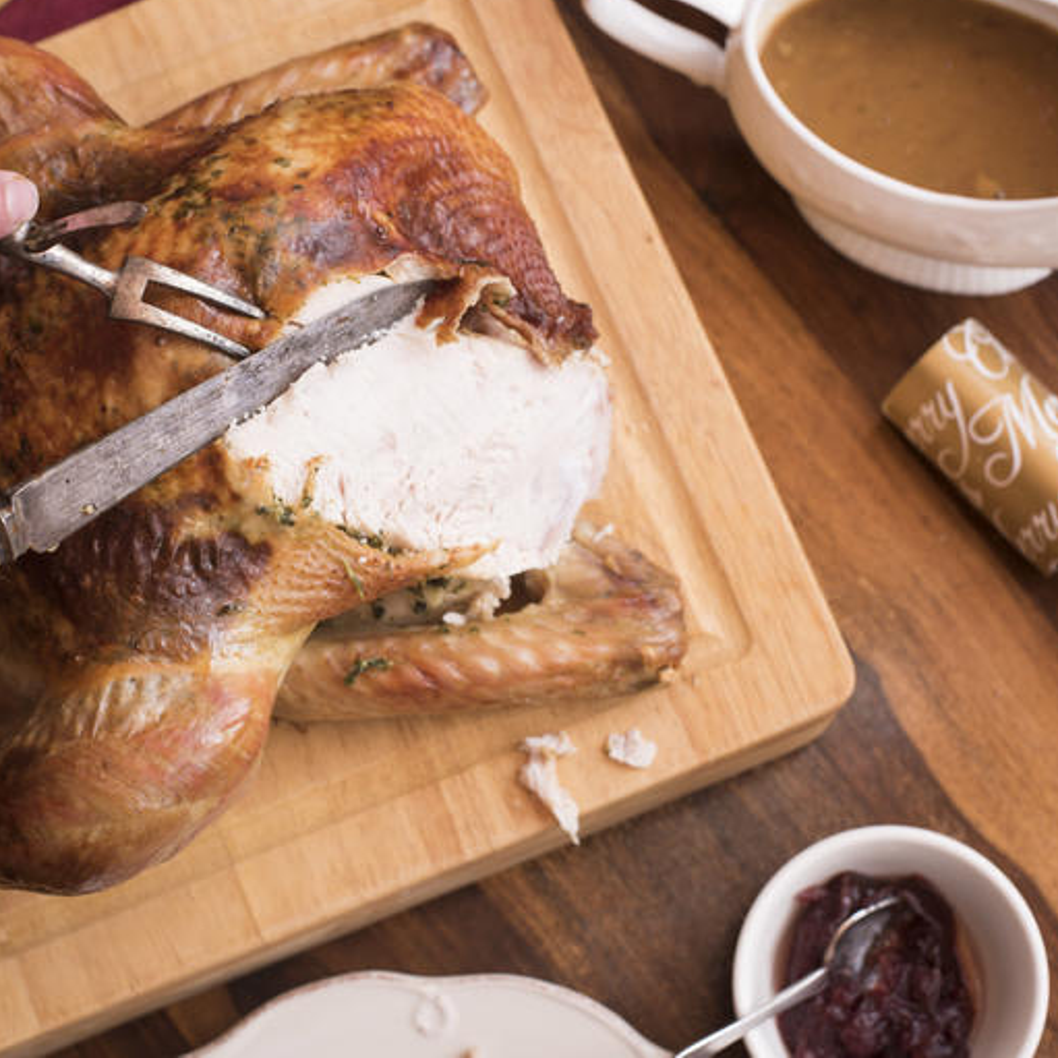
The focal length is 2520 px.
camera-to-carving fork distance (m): 0.706
